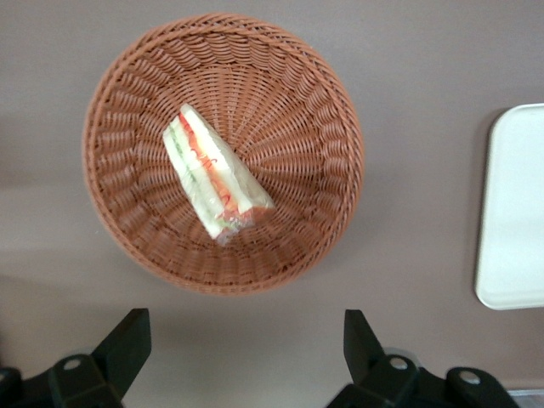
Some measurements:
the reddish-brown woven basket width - 287 mm
